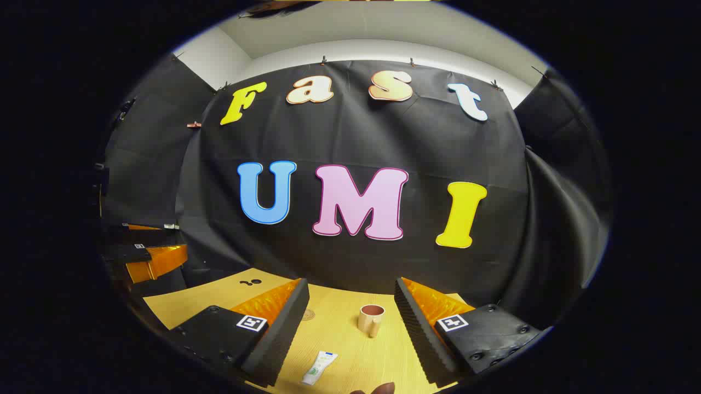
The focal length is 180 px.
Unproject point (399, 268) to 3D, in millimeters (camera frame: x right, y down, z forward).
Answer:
(206, 326, 689)

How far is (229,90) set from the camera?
72.2cm

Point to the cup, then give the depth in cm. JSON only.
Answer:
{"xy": [371, 319], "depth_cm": 40.3}

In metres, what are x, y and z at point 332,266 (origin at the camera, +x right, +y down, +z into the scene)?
(-0.088, 0.333, 0.749)

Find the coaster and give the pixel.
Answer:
(308, 313)

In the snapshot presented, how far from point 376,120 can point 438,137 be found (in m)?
0.27

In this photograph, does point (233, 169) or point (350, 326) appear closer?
point (350, 326)

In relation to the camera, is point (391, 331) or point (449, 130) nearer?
point (391, 331)

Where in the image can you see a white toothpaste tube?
(320, 368)

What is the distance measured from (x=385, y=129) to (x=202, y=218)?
3.623 feet

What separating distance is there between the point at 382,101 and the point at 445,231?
684 millimetres

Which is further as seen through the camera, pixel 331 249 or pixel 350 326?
pixel 331 249

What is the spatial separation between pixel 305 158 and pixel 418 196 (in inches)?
19.32

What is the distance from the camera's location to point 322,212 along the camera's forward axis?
70.3 cm

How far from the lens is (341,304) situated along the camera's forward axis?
24.18 inches

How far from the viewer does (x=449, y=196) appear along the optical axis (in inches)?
24.63

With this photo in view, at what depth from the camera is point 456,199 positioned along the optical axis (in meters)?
0.61

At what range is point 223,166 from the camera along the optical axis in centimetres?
75.8

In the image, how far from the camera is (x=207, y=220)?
0.77m

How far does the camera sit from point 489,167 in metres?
0.57
